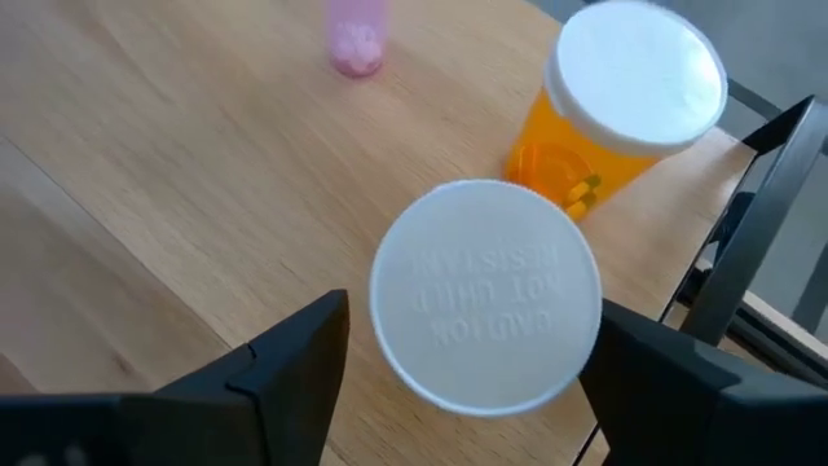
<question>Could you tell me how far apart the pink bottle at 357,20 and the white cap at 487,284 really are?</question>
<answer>That's roughly 11.5 cm.</answer>
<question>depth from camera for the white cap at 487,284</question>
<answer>Roughly 7.7 cm from the viewpoint.</answer>
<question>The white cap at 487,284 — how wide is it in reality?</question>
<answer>About 4.3 cm, judging by the image.</answer>
